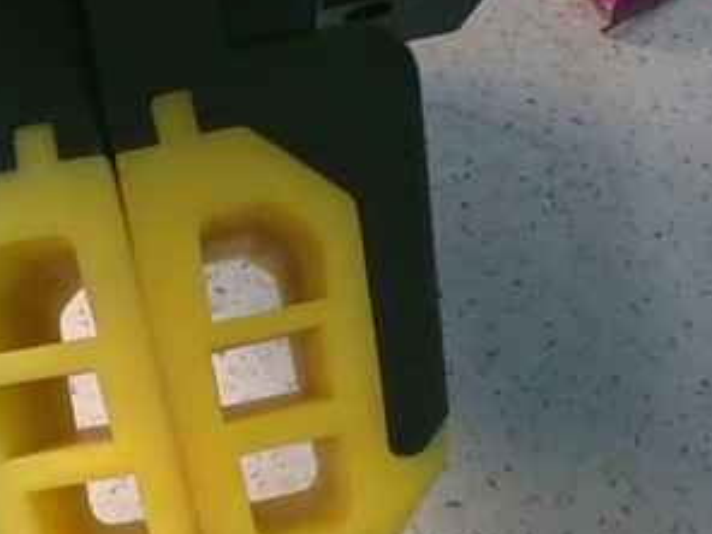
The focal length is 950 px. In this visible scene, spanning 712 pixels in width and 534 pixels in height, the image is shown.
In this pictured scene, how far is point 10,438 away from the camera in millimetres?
83

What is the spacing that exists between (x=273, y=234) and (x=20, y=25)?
29mm

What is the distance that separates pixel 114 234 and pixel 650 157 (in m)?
0.323

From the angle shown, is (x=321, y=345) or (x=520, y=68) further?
(x=520, y=68)

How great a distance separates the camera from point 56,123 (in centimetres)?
7.9

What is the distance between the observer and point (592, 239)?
0.351 m

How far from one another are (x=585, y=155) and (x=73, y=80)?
311 millimetres

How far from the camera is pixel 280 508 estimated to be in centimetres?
9.5

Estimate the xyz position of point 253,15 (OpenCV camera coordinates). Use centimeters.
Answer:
(-0.9, -2.1, 8.0)

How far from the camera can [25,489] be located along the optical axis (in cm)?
8.3

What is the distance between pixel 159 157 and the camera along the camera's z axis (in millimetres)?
80

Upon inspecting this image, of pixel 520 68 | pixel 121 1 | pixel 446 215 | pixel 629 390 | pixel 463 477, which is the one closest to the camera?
pixel 121 1

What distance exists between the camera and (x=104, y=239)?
0.080 meters

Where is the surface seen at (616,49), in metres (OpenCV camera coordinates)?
(0.102, -0.086, 0.399)

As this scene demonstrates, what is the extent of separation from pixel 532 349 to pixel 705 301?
66 millimetres

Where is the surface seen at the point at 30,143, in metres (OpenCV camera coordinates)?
(-0.028, -0.011, 0.078)

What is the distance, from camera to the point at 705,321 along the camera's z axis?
34.1 cm

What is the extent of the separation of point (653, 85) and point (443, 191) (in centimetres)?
10.1

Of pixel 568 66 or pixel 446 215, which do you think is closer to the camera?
pixel 446 215

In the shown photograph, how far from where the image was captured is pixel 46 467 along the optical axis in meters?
0.083

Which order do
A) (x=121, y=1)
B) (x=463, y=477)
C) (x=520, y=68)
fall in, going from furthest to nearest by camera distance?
(x=520, y=68), (x=463, y=477), (x=121, y=1)

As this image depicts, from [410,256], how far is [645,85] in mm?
330

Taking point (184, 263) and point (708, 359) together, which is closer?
point (184, 263)
